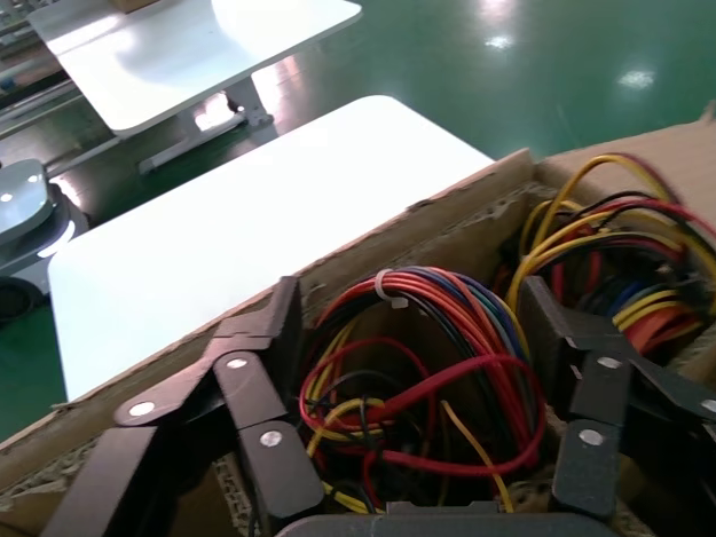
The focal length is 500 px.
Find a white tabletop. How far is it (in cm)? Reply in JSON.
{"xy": [230, 228], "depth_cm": 68.8}
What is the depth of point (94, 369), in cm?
56.1
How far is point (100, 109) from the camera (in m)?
1.013
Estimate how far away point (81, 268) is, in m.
0.689
